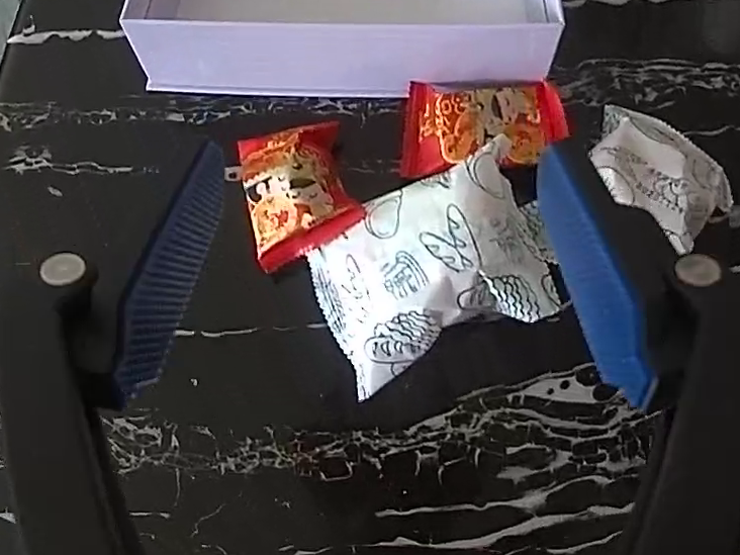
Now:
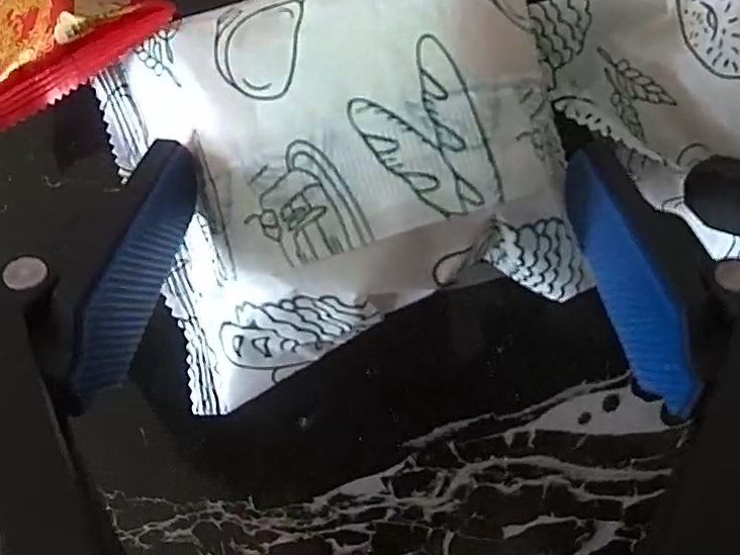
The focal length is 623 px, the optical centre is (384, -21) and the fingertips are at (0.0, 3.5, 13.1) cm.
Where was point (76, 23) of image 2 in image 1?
[311, 219]
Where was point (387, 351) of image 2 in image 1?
[447, 349]
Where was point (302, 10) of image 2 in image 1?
[401, 200]
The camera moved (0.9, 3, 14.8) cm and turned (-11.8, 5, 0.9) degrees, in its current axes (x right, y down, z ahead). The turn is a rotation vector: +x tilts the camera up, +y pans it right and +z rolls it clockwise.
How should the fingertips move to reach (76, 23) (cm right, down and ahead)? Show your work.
In image 1: (311, 219)
Lens distortion: too large to triangulate
Depth ~ 12.4 cm
Right of the camera ~ -6.7 cm
Down from the camera ~ 1.0 cm
Offset = (right, down, depth) - fingertips = (-6.7, 1.0, 12.4) - (0.0, 3.5, 13.1) = (-6.7, -2.5, -0.7) cm
Is that point where the fingertips would close? no
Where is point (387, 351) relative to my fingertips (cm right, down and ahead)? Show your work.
In image 1: (447, 349)
Lens distortion: too large to triangulate
Depth ~ 11.8 cm
Right of the camera ~ 0.1 cm
Down from the camera ~ 8.1 cm
Offset = (right, down, depth) - fingertips = (0.1, 8.1, 11.8) - (0.0, 3.5, 13.1) = (0.1, 4.6, -1.3) cm
Is that point where the fingertips would close? no
